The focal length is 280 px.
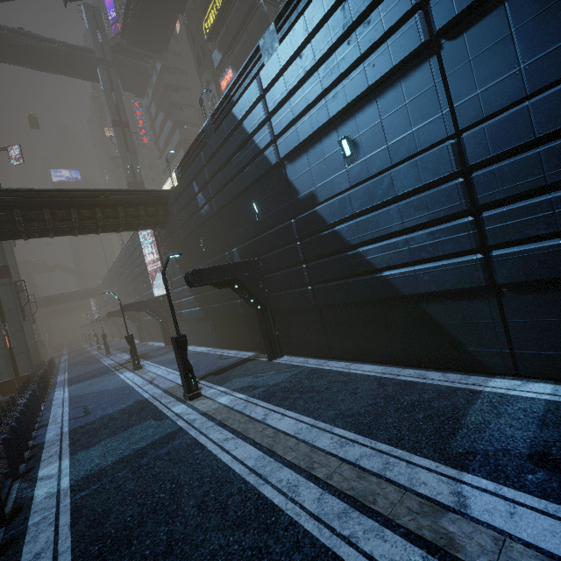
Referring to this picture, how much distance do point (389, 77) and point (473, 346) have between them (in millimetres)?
7541

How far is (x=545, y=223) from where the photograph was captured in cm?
569

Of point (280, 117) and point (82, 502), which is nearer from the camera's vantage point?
point (82, 502)

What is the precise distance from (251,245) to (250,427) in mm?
8622

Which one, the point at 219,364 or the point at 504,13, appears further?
the point at 219,364

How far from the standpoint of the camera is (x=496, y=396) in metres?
6.20

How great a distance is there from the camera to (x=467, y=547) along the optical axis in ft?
11.0

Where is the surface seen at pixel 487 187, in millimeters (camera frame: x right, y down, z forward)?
(4654, -2096, 6297)

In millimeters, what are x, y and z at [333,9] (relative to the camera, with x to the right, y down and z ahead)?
(1580, -8085, 8359)

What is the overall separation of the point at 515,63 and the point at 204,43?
3883 centimetres

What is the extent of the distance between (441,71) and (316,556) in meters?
9.86

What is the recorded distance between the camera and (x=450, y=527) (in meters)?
3.62

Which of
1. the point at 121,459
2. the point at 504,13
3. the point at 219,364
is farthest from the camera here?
the point at 219,364

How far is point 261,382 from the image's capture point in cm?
1078

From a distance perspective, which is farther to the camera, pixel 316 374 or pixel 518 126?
pixel 316 374

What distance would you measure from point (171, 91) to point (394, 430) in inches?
2236

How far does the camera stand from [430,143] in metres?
7.19

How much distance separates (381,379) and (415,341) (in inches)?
60.3

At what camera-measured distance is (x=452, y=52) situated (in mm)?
6488

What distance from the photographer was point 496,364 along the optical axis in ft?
23.0

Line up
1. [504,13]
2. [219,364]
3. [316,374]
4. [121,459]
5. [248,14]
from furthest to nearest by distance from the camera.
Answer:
[248,14]
[219,364]
[316,374]
[121,459]
[504,13]

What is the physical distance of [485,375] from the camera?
284 inches

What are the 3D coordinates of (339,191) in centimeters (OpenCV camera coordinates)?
(203, -305, 960)
